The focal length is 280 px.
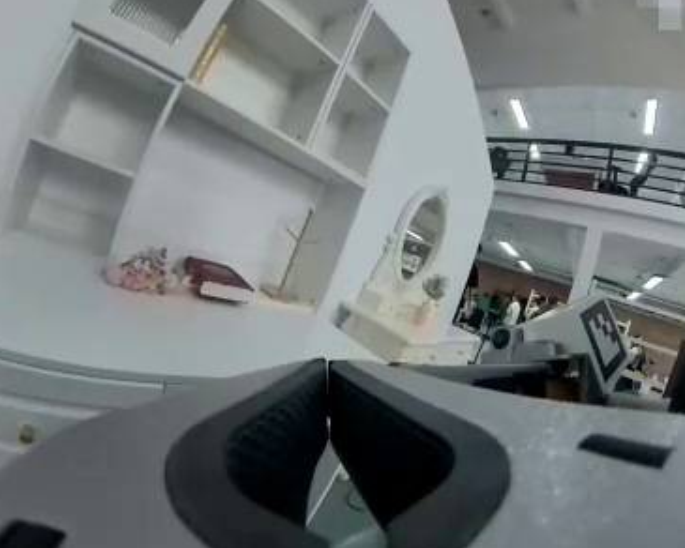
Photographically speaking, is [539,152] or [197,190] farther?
[539,152]

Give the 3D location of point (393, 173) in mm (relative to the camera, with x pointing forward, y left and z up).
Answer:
(1457, -281, 538)

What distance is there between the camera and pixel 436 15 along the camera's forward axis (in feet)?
4.253

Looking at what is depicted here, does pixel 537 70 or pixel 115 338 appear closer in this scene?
pixel 115 338

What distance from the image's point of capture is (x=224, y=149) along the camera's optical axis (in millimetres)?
853

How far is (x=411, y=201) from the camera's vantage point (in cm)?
162.8

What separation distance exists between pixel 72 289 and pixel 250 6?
2.787 ft

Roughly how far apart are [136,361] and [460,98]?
7.358 ft

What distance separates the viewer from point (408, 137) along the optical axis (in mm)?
1448

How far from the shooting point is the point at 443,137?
1691 mm

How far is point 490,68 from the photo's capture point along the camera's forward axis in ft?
14.242

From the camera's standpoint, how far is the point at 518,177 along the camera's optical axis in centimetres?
431.4

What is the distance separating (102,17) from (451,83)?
1.933 meters

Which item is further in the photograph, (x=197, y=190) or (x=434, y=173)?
(x=434, y=173)

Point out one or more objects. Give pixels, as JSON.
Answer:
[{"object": "shelf hutch", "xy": [244, 106]}]

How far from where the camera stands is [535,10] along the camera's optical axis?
3.081 meters

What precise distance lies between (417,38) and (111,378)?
1907mm

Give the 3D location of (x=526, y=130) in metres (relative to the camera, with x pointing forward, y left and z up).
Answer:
(4.836, -3.869, 2.810)
